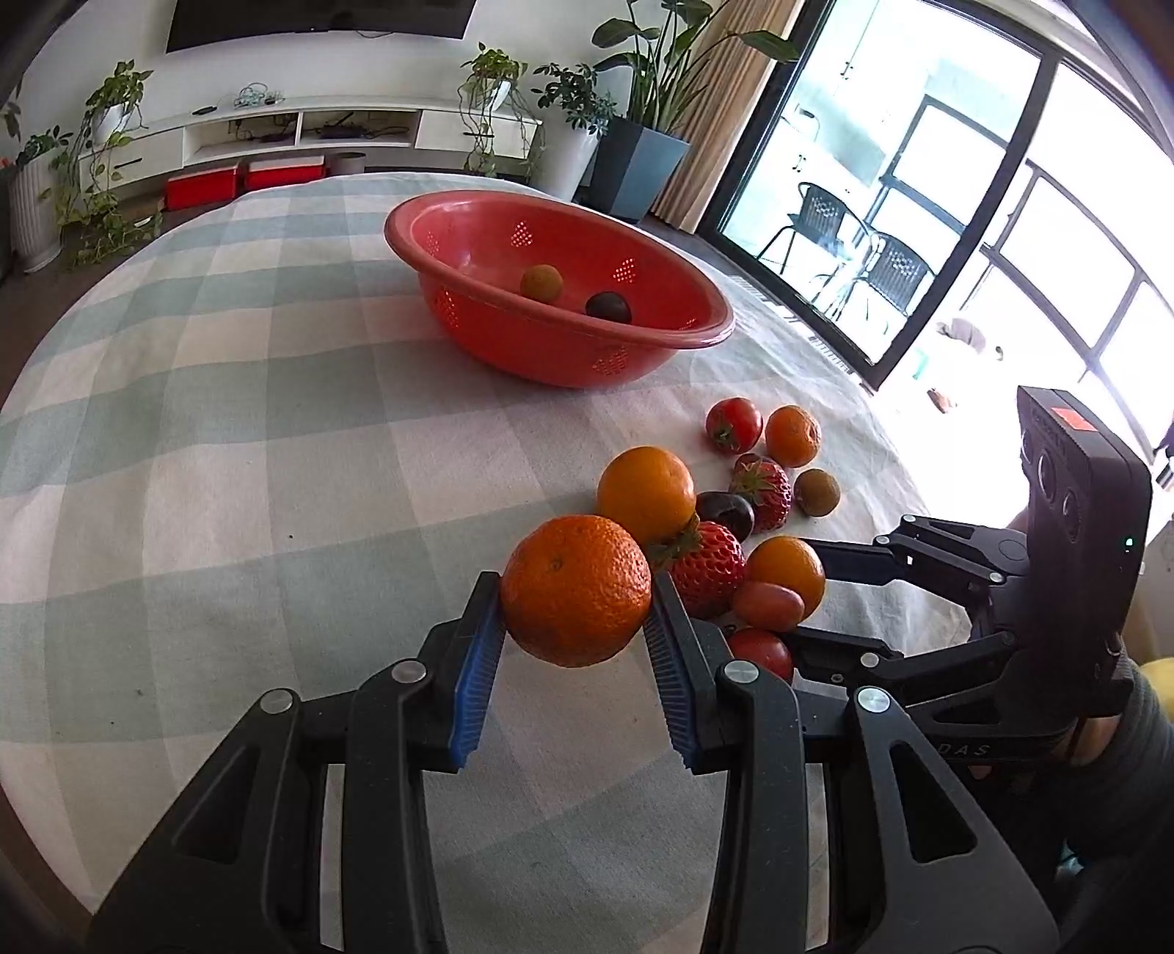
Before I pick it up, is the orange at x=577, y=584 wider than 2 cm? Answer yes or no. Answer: Yes.
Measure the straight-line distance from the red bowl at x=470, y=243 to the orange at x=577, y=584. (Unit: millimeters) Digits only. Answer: 256
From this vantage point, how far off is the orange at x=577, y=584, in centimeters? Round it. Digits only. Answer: 11
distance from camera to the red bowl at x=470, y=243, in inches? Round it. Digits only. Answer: 11
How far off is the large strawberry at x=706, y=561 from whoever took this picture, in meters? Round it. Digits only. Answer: 0.16
